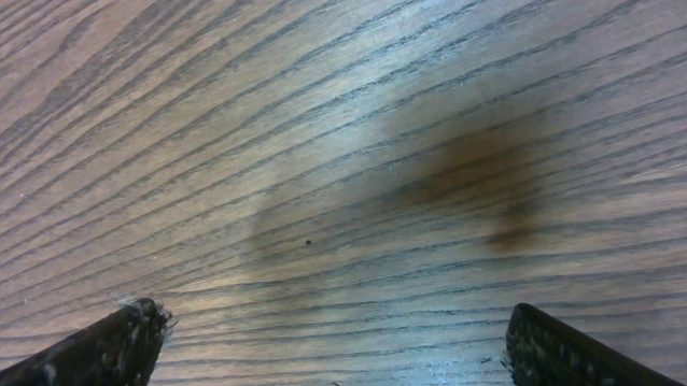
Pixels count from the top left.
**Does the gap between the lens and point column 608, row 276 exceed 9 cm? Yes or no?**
Yes

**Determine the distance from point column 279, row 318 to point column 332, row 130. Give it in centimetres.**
8.3 cm

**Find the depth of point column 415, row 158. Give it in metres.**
0.122 m

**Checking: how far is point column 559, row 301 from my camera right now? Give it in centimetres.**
11.9 cm

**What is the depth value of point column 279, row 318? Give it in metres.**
0.149 m

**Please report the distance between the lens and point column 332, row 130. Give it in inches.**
5.0 in

